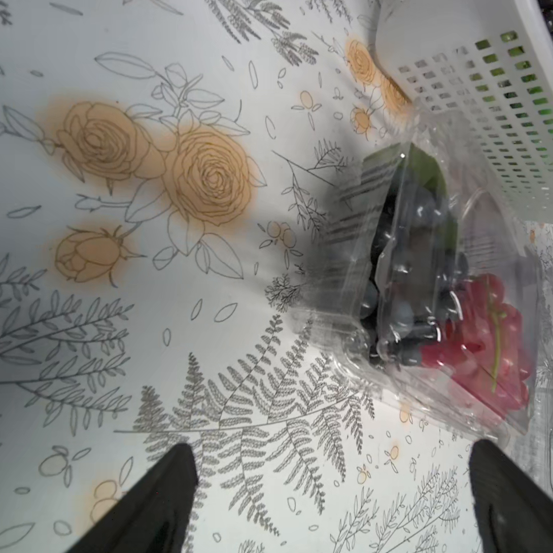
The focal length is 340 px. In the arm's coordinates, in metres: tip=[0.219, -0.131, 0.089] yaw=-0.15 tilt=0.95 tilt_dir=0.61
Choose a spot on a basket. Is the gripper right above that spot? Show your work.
Basket: at (467, 51)
Going straight down, the gripper lands at: (205, 403)
Gap right in the picture ≈ 0.111 m
Gap up in the picture ≈ 0.174 m
Picture right, in the arm's axes = (cos(yaw), sin(yaw)) = (cos(-0.15), sin(-0.15)) = (0.989, -0.149)
Picture up, in the arm's axes = (-sin(yaw), cos(yaw)) = (0.149, 0.989)
Move = gap right · picture right + gap up · picture up = 0.111 · (0.989, -0.149) + 0.174 · (0.149, 0.989) = (0.136, 0.156) m
Goal = tip + move = (0.219, -0.131) + (0.136, 0.156) = (0.355, 0.025) m
Distance to move = √(0.136² + 0.156²) = 0.207 m
Lined up (within 0.02 m)? 0.207 ≥ 0.02, so no
